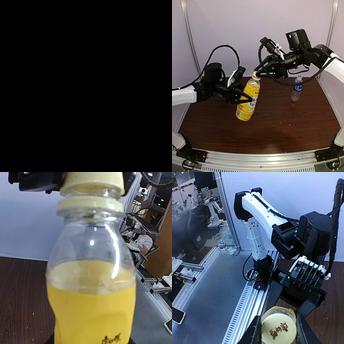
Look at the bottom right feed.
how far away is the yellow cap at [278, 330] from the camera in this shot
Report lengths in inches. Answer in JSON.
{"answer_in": 3.1}
